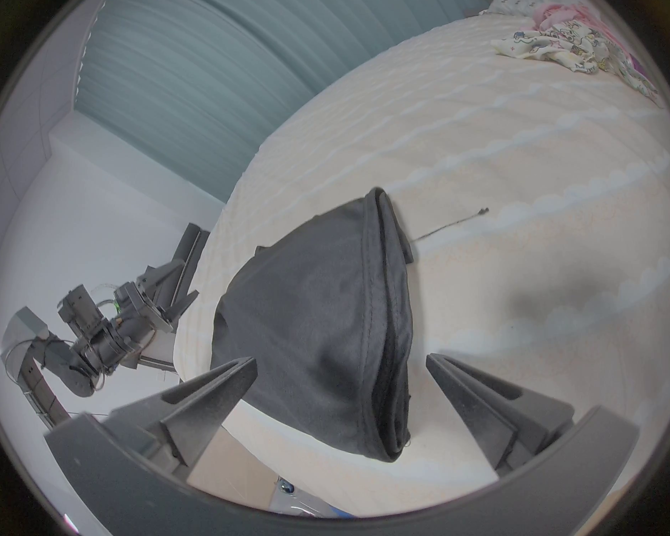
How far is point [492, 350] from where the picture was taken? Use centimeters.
7.7 cm
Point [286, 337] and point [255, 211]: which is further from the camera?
point [255, 211]
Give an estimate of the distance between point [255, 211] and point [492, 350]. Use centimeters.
48.7 cm
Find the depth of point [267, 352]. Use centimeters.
15.8 cm
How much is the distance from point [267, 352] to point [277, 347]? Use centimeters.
1.6 cm
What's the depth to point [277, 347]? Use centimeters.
15.1 cm
